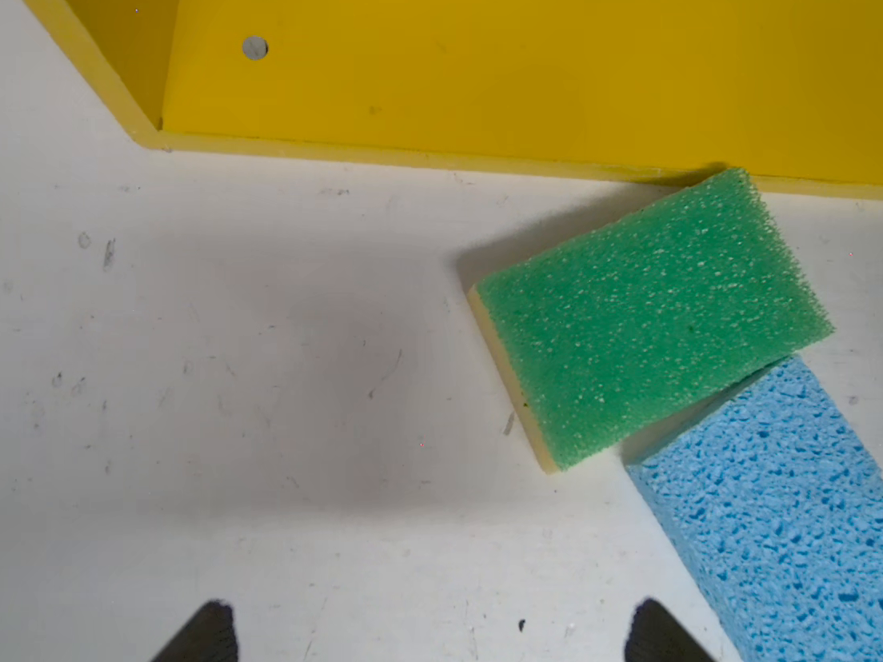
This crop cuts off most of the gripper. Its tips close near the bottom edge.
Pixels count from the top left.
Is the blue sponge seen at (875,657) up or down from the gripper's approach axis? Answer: down
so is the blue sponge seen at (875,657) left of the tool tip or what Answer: no
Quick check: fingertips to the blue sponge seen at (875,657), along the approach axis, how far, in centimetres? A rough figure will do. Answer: 5
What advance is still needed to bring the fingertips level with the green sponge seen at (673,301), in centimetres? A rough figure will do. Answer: 11
